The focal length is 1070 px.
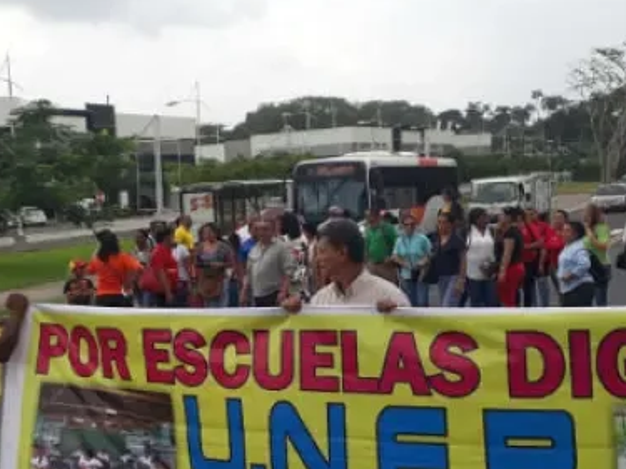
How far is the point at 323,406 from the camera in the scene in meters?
4.33

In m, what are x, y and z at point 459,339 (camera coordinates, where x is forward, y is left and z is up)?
(4.14, -0.56, -0.40)

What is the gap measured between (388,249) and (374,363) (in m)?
10.5

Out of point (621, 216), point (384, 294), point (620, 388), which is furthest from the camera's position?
point (621, 216)

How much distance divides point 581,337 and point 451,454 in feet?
2.16

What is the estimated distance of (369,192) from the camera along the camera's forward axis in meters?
24.8

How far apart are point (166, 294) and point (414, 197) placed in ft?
45.3

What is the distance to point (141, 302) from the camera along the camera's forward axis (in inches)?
560

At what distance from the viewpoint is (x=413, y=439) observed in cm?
417

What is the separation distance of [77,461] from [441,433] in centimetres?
177

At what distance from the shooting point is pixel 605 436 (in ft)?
12.9

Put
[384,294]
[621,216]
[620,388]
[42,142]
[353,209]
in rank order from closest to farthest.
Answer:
[620,388]
[384,294]
[353,209]
[42,142]
[621,216]

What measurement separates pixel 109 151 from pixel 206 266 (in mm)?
27428

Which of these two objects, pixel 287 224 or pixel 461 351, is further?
pixel 287 224

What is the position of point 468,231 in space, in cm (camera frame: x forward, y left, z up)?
(1437, -205, 4)

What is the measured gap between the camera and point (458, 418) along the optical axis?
4108 millimetres

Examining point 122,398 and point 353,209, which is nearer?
point 122,398

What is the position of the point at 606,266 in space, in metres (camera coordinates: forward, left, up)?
(11.93, -3.20, -0.35)

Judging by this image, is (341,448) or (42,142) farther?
(42,142)

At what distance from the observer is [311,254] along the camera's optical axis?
1293 centimetres

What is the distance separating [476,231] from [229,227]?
60.3ft

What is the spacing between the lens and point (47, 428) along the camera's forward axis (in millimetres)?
4944

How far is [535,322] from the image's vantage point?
13.2ft
